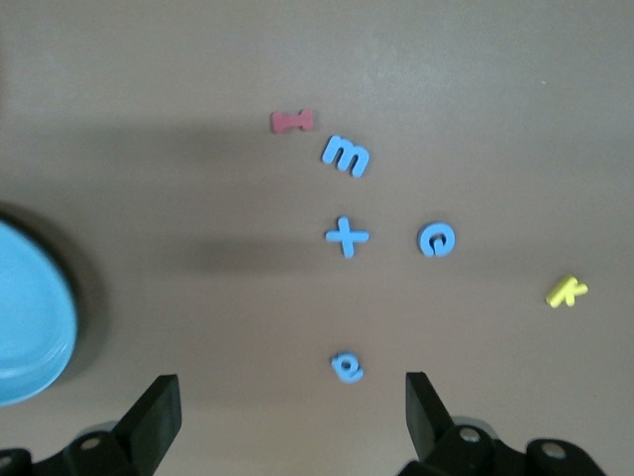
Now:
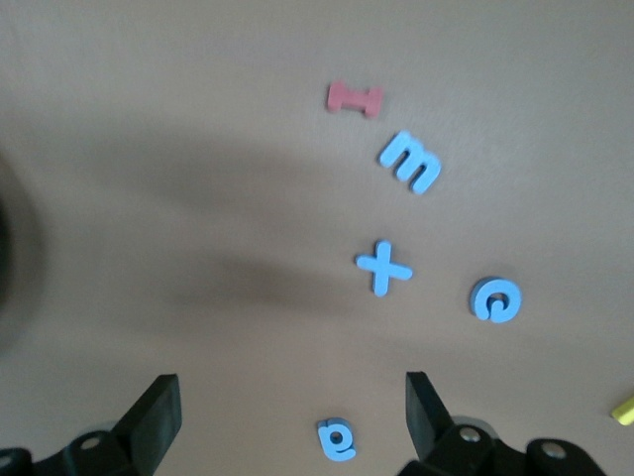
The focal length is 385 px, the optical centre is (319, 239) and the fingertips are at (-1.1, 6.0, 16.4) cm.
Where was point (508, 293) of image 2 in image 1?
[444, 232]
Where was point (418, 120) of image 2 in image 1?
[343, 124]
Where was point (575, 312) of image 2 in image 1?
[499, 233]
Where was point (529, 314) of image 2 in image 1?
[464, 243]
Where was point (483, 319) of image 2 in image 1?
[431, 256]
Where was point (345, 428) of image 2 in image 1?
[351, 357]
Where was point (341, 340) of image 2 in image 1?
[330, 295]
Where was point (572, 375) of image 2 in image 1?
[509, 279]
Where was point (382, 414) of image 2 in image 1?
[376, 341]
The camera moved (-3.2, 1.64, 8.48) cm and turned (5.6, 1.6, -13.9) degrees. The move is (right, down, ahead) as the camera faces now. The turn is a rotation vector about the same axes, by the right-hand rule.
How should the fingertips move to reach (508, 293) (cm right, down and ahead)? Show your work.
Same point in image 1: (444, 232)
Lens distortion: small
With the camera's turn undone = (444, 232) rotated by (-5.6, -1.6, 13.9) degrees = (427, 298)
Parallax in x = 427 − 508 = -81 px
Pixels from centre = 427 − 319 = 108 px
Depth = (focal length × move right − pixels from centre × move ahead) ÷ parallax = (385 × (-3.2) − 108 × 8.48) ÷ (-81) = (-1232 − 915.84) ÷ (-81) = -2147.84 ÷ (-81) = 26.5 cm
Right of the camera ≈ 13.2 cm
Down from the camera ≈ 3.7 cm
From the fingertips = (right, down, depth) − fingertips = (13.2, 3.7, 26.5) − (-1.1, 6.0, 16.4) = (14.3, -2.3, 10.1) cm
Between the fingers? no
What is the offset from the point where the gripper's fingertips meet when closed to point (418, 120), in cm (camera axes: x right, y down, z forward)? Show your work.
Same point in image 1: (343, 124)
Lens distortion: small
With the camera's turn undone = (343, 124) rotated by (-5.6, -1.6, 13.9) degrees = (354, 171)
Parallax in x = 354 − 418 = -64 px
Pixels from centre = 354 − 319 = 35 px
Depth = (focal length × move right − pixels from centre × move ahead) ÷ parallax = (385 × (-3.2) − 35 × 8.48) ÷ (-64) = (-1232 − 296.8) ÷ (-64) = -1528.8 ÷ (-64) = 23.9 cm
Right of the camera = (x − centre x) × depth ÷ focal length = (418 − 319) × 23.9 ÷ 385 = 6.1 cm
Down from the camera = (y − centre y) × depth ÷ focal length = (120 − 239) × 23.9 ÷ 385 = -7.4 cm
From the fingertips = (right, down, depth) − fingertips = (6.1, -7.4, 23.9) − (-1.1, 6.0, 16.4) = (7.2, -13.4, 7.5) cm
Between the fingers? no
